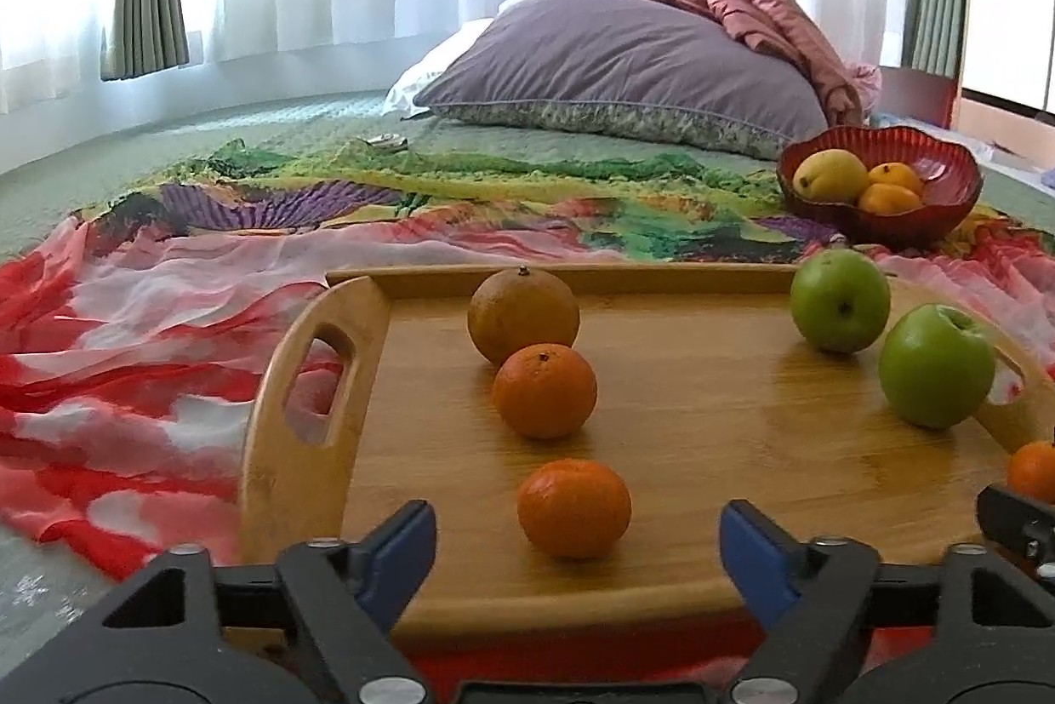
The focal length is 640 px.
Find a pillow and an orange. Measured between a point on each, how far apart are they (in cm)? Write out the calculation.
Pillow: pixel (592, 63), depth ≈ 91.1 cm
Orange: pixel (573, 505), depth ≈ 19.0 cm
Offset in the image plane ≈ 49.7 cm
Depth offset = 91.1 − 19.0 = 72.1 cm
Total distance = √(offset in the image plane² + depth offset²) = √(49.7² + 72.1²) = 87.6 cm
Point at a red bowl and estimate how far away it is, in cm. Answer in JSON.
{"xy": [951, 179], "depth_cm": 55.3}
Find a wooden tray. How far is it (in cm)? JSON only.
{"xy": [720, 405], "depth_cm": 28.2}
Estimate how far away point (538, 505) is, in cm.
19.0
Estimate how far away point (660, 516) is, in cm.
22.0
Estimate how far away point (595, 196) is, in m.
0.52
